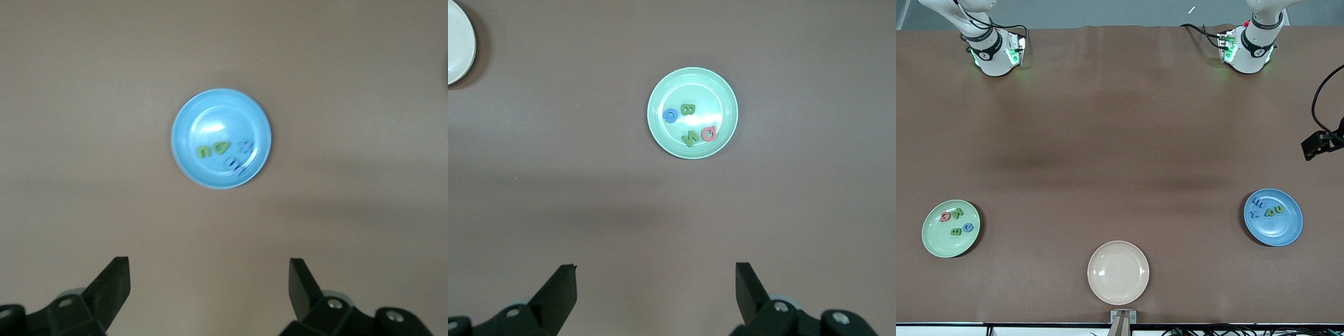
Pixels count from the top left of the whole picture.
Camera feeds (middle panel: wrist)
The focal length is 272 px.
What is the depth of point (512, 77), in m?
0.614
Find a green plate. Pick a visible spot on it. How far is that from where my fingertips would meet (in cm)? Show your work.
Where the fingertips would meet: at (656, 267), depth ≈ 16.4 cm
Green plate: at (672, 136), depth ≈ 61.4 cm
Ahead = object depth − fingertip depth = 61.4 − 16.4 = 45.0 cm
Right of the fingertips ≈ 0.8 cm
Down from the fingertips ≈ -13.3 cm
Distance = √(ahead² + right² + down²) = √(45.0² + 0.8² + (-13.3)²) = 46.9 cm
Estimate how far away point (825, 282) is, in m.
0.646
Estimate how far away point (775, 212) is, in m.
0.632
